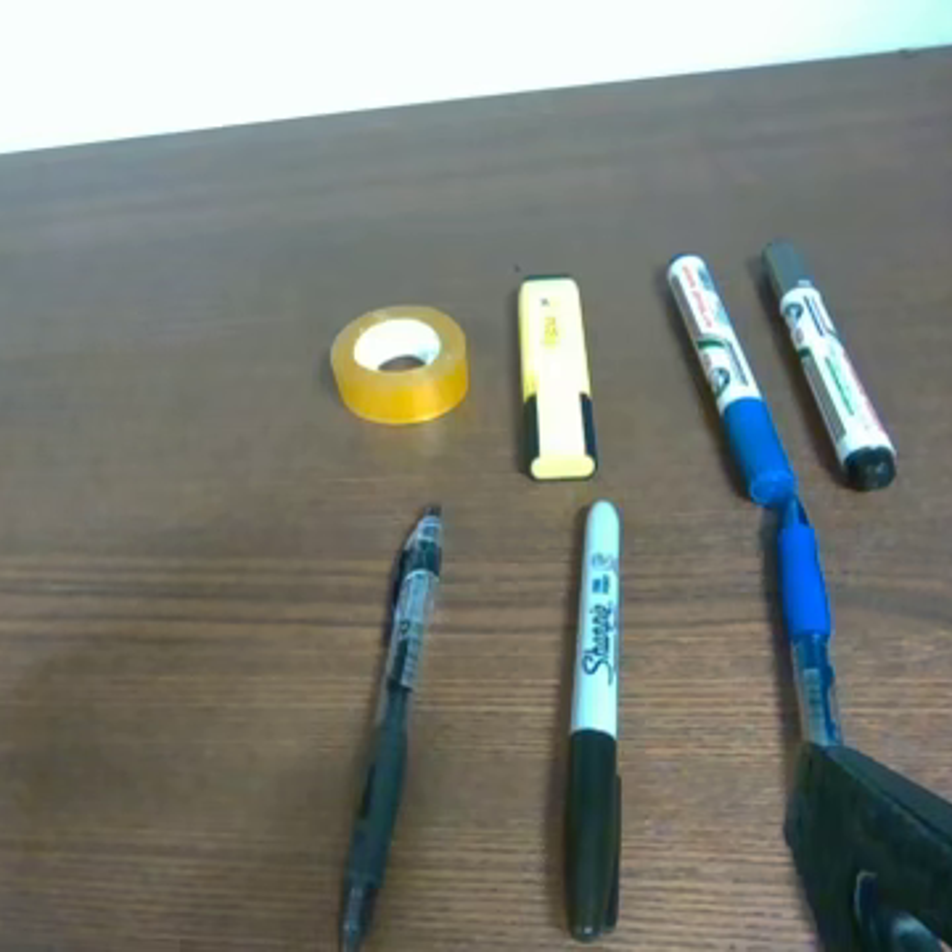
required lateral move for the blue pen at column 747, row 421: Right.
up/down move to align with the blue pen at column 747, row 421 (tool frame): 3.6 cm down.
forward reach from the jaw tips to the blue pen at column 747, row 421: 20.6 cm.
